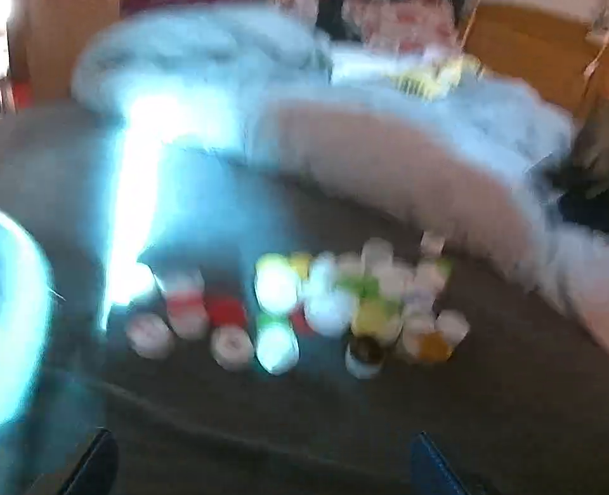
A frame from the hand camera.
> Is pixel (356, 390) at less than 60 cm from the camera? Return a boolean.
true
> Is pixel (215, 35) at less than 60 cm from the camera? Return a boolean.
false
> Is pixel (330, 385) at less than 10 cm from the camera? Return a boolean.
false
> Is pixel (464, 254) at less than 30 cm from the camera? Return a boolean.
false
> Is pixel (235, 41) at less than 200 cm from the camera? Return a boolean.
true
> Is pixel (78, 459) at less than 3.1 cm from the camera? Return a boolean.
false
